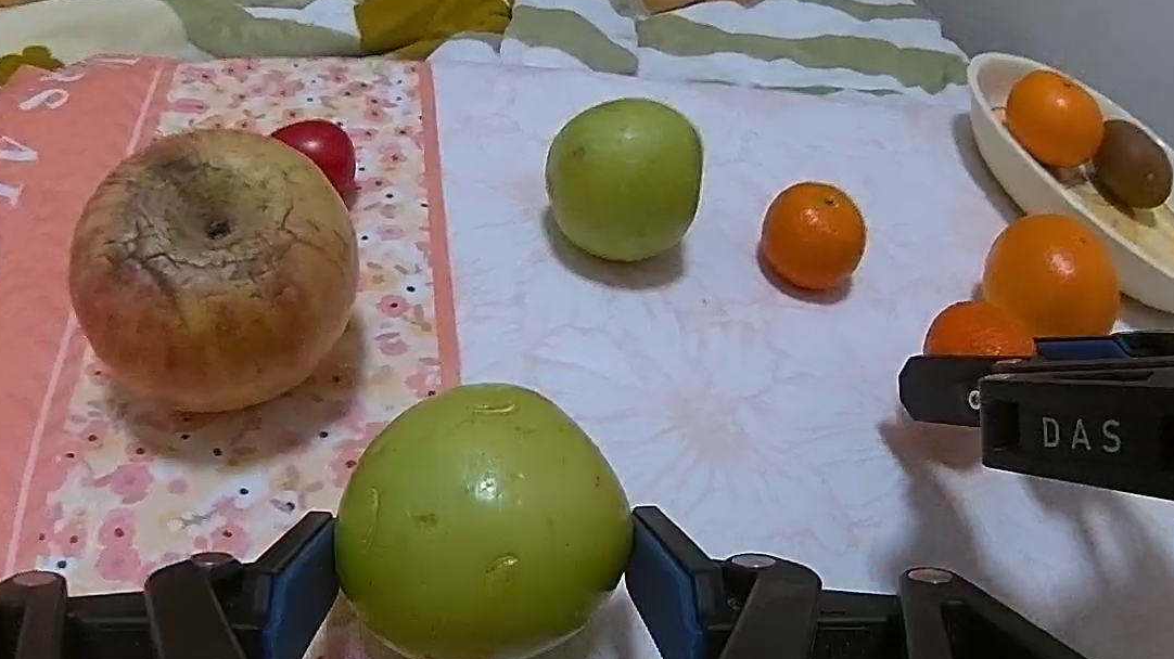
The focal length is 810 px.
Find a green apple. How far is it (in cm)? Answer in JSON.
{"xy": [484, 520], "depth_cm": 12.8}
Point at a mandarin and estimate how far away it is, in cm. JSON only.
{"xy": [1050, 276], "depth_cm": 23.7}
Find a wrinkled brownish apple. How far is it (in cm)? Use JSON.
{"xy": [213, 252], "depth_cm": 17.1}
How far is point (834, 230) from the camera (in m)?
0.25
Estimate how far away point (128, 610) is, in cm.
9.8
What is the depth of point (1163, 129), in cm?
71.1
